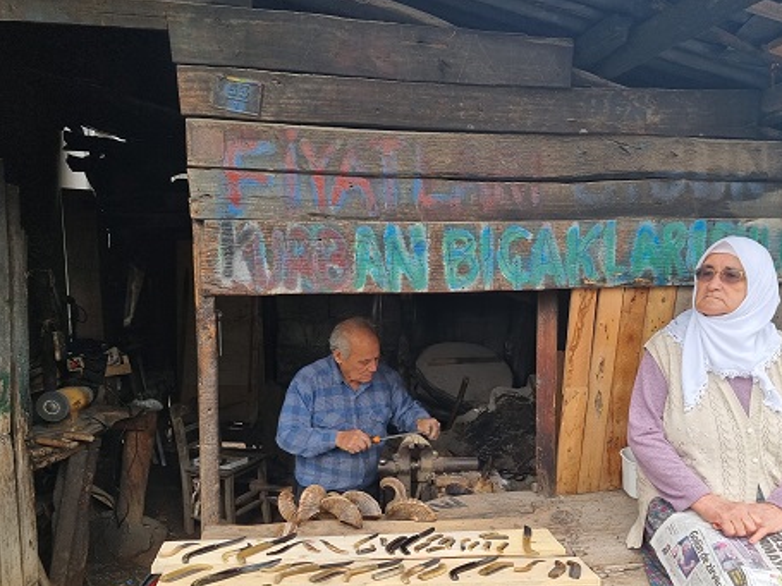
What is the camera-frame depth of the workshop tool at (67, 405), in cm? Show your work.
Edges: (35, 411), (93, 396)
Actual size across the view: about 24.2 cm
Size in the image = sqrt((93 - 35)^2 + (411 - 396)^2) = 60 px
Focal length: about 710 px
Distance = focal length * actual size / size in the image = 710 * 24.2 / 60 = 286.4 cm
